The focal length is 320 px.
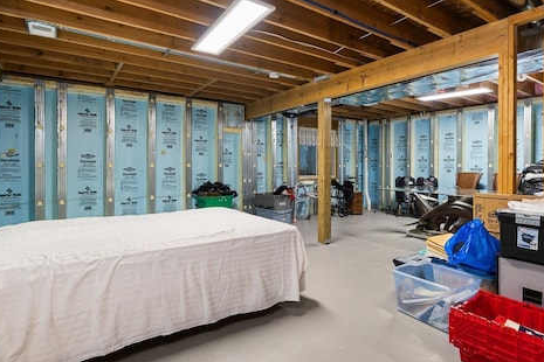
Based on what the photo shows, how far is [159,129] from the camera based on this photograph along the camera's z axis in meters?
6.46

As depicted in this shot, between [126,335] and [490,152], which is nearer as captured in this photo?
[126,335]

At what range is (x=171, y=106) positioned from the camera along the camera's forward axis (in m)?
6.54

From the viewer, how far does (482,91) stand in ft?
17.3

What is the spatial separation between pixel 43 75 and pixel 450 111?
8.22 meters

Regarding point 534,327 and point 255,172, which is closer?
point 534,327

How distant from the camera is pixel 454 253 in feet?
8.64

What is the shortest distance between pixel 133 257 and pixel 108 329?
0.46 m

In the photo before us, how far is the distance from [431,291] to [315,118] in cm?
658

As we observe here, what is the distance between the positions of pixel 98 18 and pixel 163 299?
2.77m

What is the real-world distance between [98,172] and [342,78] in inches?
177

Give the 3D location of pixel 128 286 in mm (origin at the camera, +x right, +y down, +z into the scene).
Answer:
(-917, 681, 2190)

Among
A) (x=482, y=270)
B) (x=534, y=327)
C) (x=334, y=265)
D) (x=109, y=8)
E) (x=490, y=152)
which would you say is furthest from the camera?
(x=490, y=152)

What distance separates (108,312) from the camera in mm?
2140

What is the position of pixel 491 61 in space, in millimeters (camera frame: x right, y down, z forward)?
(2305, -1257, 3110)

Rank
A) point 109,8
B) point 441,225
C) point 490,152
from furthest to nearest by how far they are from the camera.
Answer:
point 490,152, point 441,225, point 109,8

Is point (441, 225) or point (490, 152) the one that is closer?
point (441, 225)

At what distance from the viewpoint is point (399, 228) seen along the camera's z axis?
21.2 feet

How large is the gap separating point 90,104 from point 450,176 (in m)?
7.84

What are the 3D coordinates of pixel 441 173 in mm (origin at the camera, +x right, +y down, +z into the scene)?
(4289, -198, 7679)

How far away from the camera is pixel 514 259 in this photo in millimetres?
2171

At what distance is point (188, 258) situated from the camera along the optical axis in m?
2.39

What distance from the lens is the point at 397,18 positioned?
3376 mm
